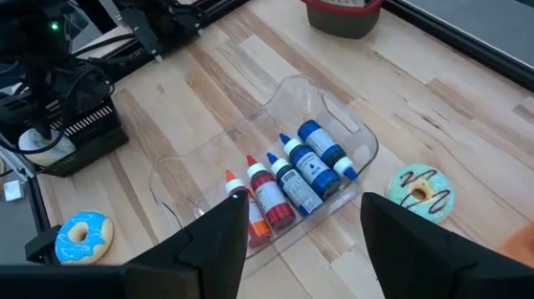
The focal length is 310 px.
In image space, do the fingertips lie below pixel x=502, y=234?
no
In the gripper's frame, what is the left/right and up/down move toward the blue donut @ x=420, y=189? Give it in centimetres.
right: 17.6 cm, down: 13.3 cm
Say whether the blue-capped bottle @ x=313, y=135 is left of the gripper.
no
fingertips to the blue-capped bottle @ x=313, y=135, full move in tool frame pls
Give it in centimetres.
right: 4.1 cm, down: 8.4 cm, forward: 34.4 cm
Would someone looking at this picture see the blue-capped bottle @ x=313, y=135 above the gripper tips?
yes
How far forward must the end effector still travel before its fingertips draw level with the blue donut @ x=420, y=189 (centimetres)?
approx. 26.5 cm
